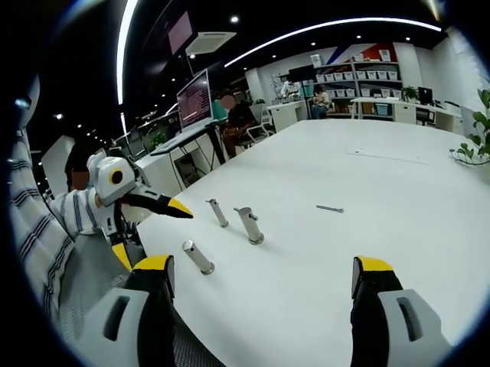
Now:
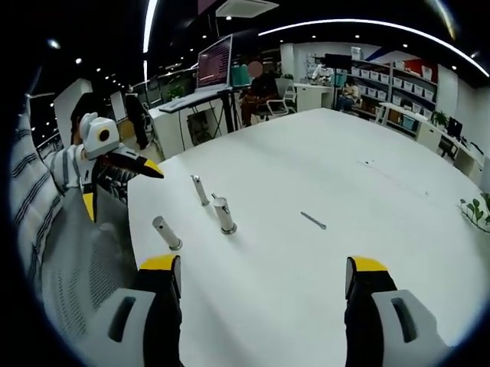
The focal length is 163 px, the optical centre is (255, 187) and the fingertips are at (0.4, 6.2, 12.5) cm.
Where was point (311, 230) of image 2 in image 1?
[330, 218]
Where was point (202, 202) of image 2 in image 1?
[222, 225]
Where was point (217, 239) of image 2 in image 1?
[247, 251]
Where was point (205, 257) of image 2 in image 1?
[241, 270]
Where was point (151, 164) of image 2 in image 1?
[174, 202]
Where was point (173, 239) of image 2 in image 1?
[205, 263]
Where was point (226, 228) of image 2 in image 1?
[254, 238]
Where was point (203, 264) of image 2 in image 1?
[241, 277]
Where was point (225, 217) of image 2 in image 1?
[252, 226]
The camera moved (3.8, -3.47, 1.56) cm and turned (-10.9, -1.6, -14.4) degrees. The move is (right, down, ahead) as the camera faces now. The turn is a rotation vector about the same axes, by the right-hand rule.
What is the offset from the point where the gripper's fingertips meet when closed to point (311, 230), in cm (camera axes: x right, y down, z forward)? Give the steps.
In image 1: (330, 218)
Lens distortion: small
With the camera's turn undone = (330, 218) rotated by (10.9, 1.6, 14.4) degrees = (327, 205)
Disparity in y = 205 - 230 = -25 px
Pixels from centre = 205 - 187 = 18 px
Depth = (focal length * move down - pixels from centre * move ahead) / disparity = (163 * (-3.47) - 18 * 1.56) / (-25) = (-565.61 - 28.08) / (-25) = -593.69 / (-25) = 23.7 cm
Right of the camera ~ 8.8 cm
Down from the camera ~ 6.7 cm
From the fingertips = (right, down, depth) - fingertips = (8.8, 6.7, 23.7) - (0.4, 6.2, 12.5) = (8.4, 0.5, 11.2) cm
Is that point where the fingertips would close? no
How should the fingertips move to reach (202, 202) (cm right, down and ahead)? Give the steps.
In image 1: (222, 225)
Lens distortion: small
With the camera's turn undone = (222, 225) rotated by (10.9, 1.6, 14.4) degrees = (223, 185)
Disparity in x = 223 - 202 = 21 px
Pixels from centre = 223 - 255 = -32 px
Depth = (focal length * move right - pixels from centre * move ahead) / disparity = (163 * 3.8 - (-32) * 1.56) / 21 = (619.4 - (-49.92)) / 21 = 669.32 / 21 = 31.9 cm
Right of the camera ~ -10.8 cm
Down from the camera ~ 3.1 cm
From the fingertips = (right, down, depth) - fingertips = (-10.8, 3.1, 31.9) - (0.4, 6.2, 12.5) = (-11.2, -3.1, 19.4) cm
Is that point where the fingertips would close? no
